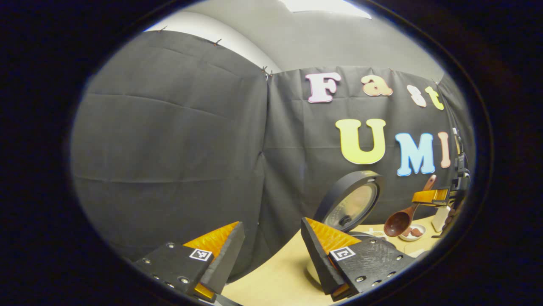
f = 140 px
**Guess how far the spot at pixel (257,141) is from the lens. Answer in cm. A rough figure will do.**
about 105 centimetres

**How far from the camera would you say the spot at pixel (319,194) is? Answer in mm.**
about 861 millimetres

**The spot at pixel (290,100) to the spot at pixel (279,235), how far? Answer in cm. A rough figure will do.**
about 134 centimetres

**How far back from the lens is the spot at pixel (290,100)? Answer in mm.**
about 1080 millimetres

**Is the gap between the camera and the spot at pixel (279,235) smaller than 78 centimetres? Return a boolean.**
false

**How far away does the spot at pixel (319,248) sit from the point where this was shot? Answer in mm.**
about 79 millimetres

